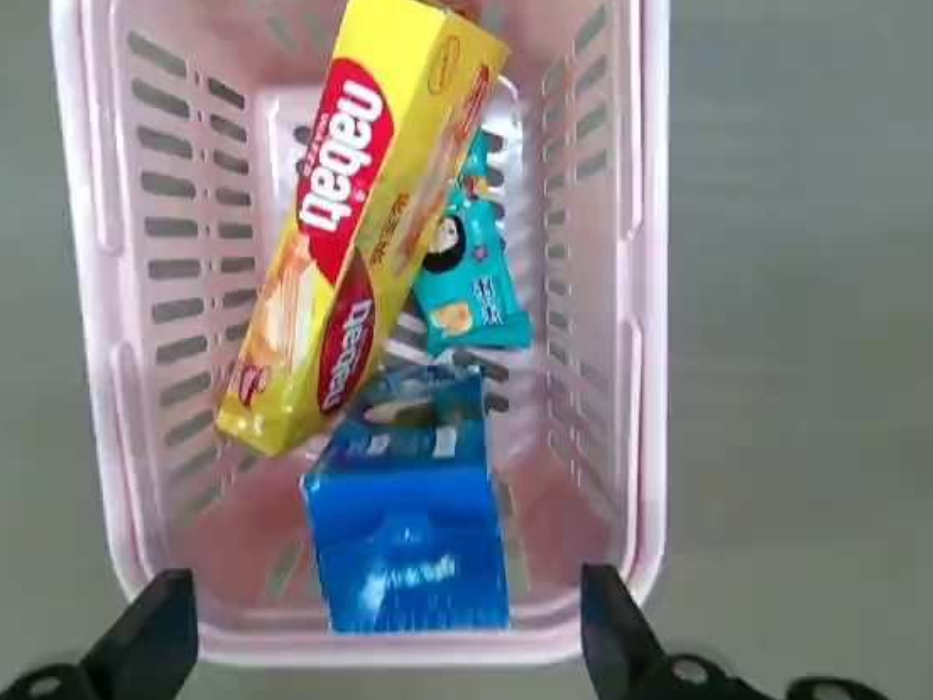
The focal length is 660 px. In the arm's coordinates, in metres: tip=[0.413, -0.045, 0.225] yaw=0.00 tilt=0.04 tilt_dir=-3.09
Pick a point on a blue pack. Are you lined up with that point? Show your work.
Blue pack: pixel (399, 497)
Where the gripper would land: (408, 501)
Gap right in the image ≈ -0.003 m
Gap up in the image ≈ 0.001 m
Image right, in the arm's axes = (cos(yaw), sin(yaw)) = (cos(0.00), sin(0.00)) = (1.000, 0.000)
Image up, in the arm's axes = (-sin(yaw), cos(yaw)) = (0.000, 1.000)
Move = gap right × image right + gap up × image up = -0.003 × (1.000, 0.000) + 0.001 × (0.000, 1.000) = (-0.003, 0.001) m
Goal = tip + move = (0.413, -0.045) + (-0.003, 0.001) = (0.410, -0.044) m
Distance to move = √((-0.003)² + 0.001²) = 0.003 m
Lined up (within 0.02 m)? 0.003 < 0.02, so yes
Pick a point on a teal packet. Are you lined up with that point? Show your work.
Teal packet: pixel (463, 286)
Where the gripper would land: (408, 501)
Gap right in the image ≈ 0.018 m
Gap up in the image ≈ 0.060 m
Image right, in the arm's axes = (cos(yaw), sin(yaw)) = (cos(0.00), sin(0.00)) = (1.000, 0.000)
Image up, in the arm's axes = (-sin(yaw), cos(yaw)) = (0.000, 1.000)
Move = gap right × image right + gap up × image up = 0.018 × (1.000, 0.000) + 0.060 × (0.000, 1.000) = (0.018, 0.060) m
Goal = tip + move = (0.413, -0.045) + (0.018, 0.060) = (0.431, 0.015) m
Distance to move = √(0.018² + 0.060²) = 0.063 m
Lined up (within 0.02 m)? 0.063 ≥ 0.02, so no
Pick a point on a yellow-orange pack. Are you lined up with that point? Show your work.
Yellow-orange pack: pixel (411, 76)
Where the gripper would land: (408, 501)
Gap right in the image ≈ 0.000 m
Gap up in the image ≈ 0.138 m
Image right, in the arm's axes = (cos(yaw), sin(yaw)) = (cos(0.00), sin(0.00)) = (1.000, 0.000)
Image up, in the arm's axes = (-sin(yaw), cos(yaw)) = (0.000, 1.000)
Move = gap right × image right + gap up × image up = 0.000 × (1.000, 0.000) + 0.138 × (0.000, 1.000) = (0.000, 0.138) m
Goal = tip + move = (0.413, -0.045) + (0.000, 0.138) = (0.413, 0.093) m
Distance to move = √(0.000² + 0.138²) = 0.138 m
Lined up (within 0.02 m)? 0.138 ≥ 0.02, so no
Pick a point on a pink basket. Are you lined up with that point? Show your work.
Pink basket: pixel (193, 38)
Where the gripper would land: (408, 501)
Gap right in the image ≈ -0.096 m
Gap up in the image ≈ 0.169 m
Image right, in the arm's axes = (cos(yaw), sin(yaw)) = (cos(0.00), sin(0.00)) = (1.000, 0.000)
Image up, in the arm's axes = (-sin(yaw), cos(yaw)) = (0.000, 1.000)
Move = gap right × image right + gap up × image up = -0.096 × (1.000, 0.000) + 0.169 × (0.000, 1.000) = (-0.096, 0.169) m
Goal = tip + move = (0.413, -0.045) + (-0.096, 0.169) = (0.317, 0.124) m
Distance to move = √((-0.096)² + 0.169²) = 0.194 m
Lined up (within 0.02 m)? 0.194 ≥ 0.02, so no
